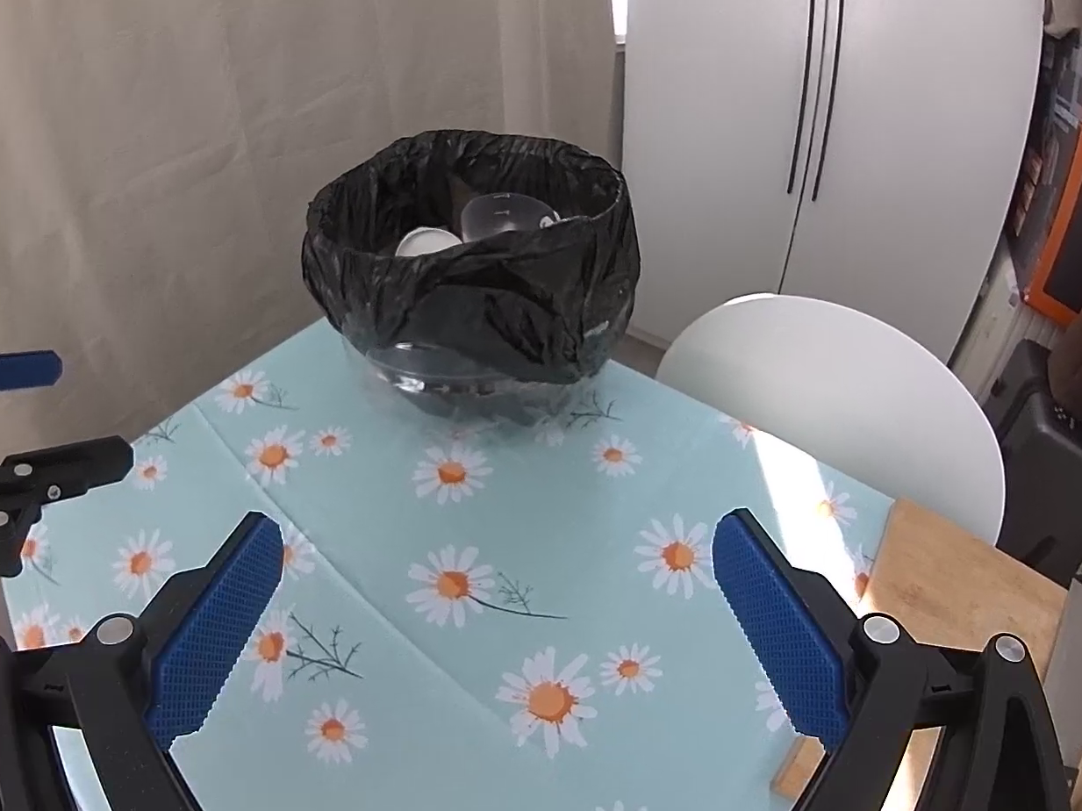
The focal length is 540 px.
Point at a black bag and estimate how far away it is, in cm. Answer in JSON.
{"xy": [538, 307], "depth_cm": 31.3}
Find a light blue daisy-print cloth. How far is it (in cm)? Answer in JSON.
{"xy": [499, 699], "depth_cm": 28.0}
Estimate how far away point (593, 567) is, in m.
0.347
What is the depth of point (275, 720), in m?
0.267
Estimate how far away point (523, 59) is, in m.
0.937
